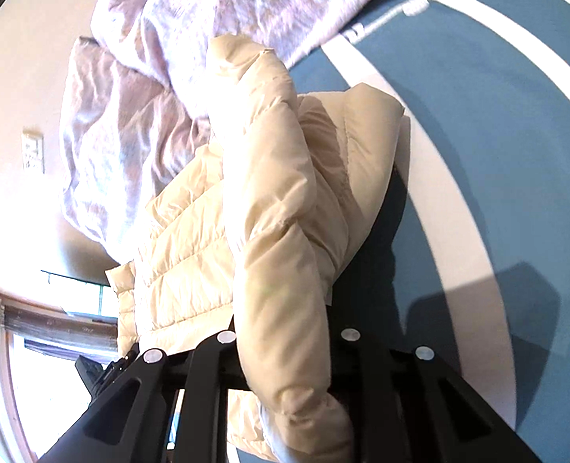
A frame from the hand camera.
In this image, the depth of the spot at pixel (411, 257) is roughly 5.3 inches.
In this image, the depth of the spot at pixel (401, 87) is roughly 5.9 inches.
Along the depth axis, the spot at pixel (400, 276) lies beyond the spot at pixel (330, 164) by 1.0 inches.
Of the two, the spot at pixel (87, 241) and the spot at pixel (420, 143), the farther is the spot at pixel (87, 241).
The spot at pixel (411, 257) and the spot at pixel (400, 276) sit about 0.6 inches from each other.
